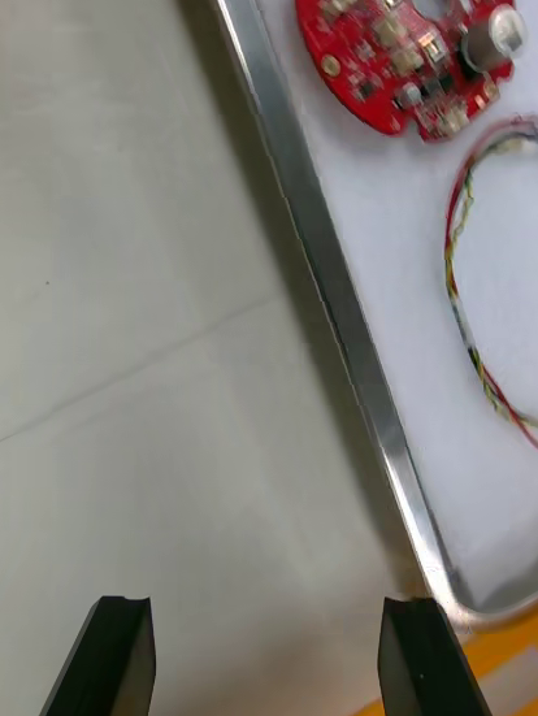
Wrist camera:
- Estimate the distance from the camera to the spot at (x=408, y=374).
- Approximately 22.8 cm
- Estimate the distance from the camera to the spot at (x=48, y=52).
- Approximately 17.0 cm
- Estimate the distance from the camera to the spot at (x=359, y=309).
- Approximately 20.6 cm
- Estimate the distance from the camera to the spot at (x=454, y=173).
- Approximately 21.5 cm
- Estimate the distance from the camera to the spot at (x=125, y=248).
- Approximately 18.9 cm
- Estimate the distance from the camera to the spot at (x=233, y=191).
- Approximately 19.4 cm
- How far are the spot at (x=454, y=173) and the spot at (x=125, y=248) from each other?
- Approximately 13.8 cm
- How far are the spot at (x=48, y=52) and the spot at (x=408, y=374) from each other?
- Approximately 18.4 cm
